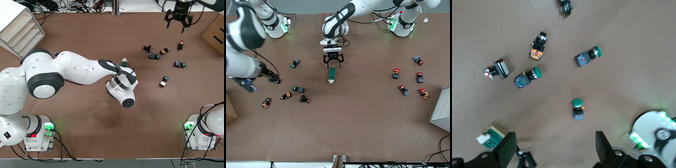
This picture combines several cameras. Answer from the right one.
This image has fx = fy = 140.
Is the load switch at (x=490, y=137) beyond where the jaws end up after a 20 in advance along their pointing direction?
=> nope
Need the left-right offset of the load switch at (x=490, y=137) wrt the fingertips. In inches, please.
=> 9.0 in to the left
